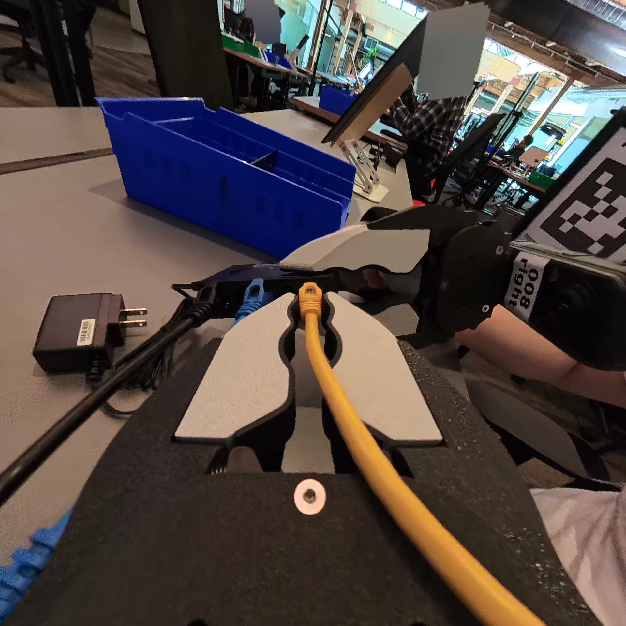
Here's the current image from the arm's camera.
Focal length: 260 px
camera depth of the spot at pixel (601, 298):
0.1 m.
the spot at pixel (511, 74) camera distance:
5.0 m.
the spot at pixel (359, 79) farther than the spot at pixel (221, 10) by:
0.9 m.
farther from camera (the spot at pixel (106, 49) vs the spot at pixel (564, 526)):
The spot at pixel (106, 49).
